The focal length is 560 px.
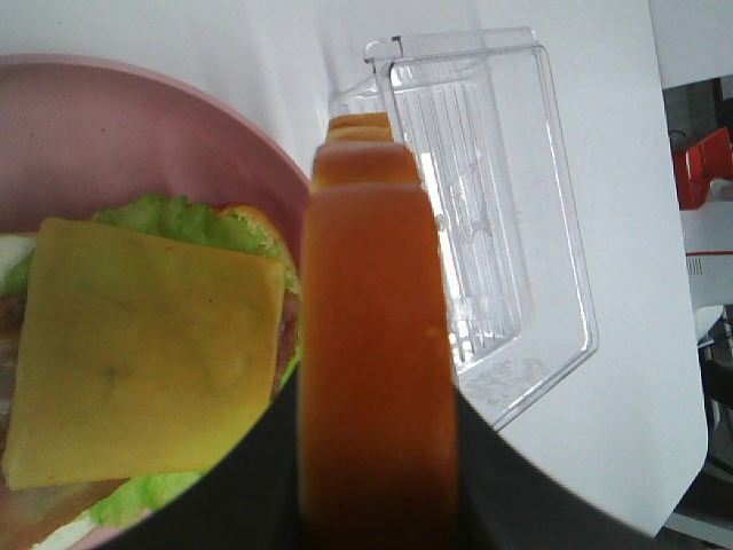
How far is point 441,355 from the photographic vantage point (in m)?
0.066

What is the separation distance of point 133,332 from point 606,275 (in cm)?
39.5

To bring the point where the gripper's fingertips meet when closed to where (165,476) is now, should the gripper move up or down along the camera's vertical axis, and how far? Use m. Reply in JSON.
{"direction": "down", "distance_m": 0.048}

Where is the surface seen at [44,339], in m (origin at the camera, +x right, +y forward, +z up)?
(-0.098, 0.175, -0.028)

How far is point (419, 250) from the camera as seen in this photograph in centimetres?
6.9

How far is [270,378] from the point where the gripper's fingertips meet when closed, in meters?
0.106

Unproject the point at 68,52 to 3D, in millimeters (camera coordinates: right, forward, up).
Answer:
(-109, 211, 73)

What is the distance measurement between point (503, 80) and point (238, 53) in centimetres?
19.1

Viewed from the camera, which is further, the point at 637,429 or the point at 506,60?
the point at 637,429

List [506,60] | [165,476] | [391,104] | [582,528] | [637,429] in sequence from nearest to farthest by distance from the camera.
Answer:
[582,528] → [165,476] → [391,104] → [506,60] → [637,429]

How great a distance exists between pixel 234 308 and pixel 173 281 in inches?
0.97

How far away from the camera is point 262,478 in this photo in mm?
75

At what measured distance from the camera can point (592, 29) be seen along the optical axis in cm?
46.1

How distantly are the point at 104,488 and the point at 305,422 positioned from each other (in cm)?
15.3

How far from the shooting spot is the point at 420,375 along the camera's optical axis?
0.214 ft

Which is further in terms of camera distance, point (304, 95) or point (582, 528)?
point (304, 95)

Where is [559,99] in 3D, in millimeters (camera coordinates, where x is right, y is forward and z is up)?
(147, 428, 113)

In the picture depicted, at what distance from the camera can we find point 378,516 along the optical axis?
6.5 centimetres

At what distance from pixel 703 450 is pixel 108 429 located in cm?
62.2

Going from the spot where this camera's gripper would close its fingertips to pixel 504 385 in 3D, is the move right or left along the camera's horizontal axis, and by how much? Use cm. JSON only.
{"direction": "right", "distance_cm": 8.1}

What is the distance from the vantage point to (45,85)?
0.186 meters

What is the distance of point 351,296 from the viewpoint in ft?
0.219

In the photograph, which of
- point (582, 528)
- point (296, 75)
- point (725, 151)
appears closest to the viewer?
point (582, 528)

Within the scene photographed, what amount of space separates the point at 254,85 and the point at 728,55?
1.629ft

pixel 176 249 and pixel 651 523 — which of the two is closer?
pixel 176 249

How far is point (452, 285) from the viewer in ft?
1.134

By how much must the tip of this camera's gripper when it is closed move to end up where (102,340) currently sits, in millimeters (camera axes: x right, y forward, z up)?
(-84, 62, 3)
